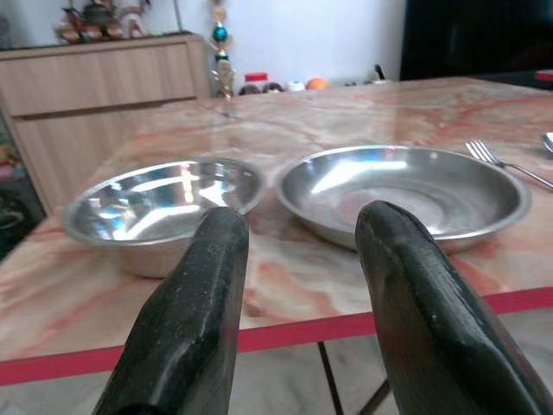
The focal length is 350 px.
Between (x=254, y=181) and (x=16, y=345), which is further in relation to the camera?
(x=254, y=181)

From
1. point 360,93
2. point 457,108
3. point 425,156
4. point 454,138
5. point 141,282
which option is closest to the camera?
point 141,282

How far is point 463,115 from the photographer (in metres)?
0.617

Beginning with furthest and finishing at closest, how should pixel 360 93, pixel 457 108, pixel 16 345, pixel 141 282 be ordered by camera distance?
pixel 360 93 > pixel 457 108 > pixel 141 282 > pixel 16 345

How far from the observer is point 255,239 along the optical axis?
0.289m

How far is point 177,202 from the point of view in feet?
1.040

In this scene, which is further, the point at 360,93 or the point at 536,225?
the point at 360,93

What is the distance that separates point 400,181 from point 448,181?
4.5 centimetres

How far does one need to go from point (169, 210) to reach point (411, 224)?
26.5 centimetres

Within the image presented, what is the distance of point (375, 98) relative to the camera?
2.644 ft

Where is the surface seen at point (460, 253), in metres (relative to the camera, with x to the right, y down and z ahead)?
(0.133, 0.034, 0.254)

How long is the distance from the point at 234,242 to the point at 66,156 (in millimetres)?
1241

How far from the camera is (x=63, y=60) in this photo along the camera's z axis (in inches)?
38.28

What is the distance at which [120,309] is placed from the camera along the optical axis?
23.0 centimetres

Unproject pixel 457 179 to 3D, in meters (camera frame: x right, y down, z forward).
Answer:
(0.172, -0.027, 0.334)

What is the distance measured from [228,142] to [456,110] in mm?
433

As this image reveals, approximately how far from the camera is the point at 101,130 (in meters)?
1.083

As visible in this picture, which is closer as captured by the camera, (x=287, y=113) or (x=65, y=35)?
(x=287, y=113)

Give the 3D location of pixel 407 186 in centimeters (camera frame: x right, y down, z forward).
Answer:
(12.9, -2.1, 34.9)

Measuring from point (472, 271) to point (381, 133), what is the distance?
0.351m

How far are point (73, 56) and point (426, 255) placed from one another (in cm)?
116.8

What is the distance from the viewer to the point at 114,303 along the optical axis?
0.771ft

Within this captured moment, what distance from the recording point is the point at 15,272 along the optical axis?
0.907 ft
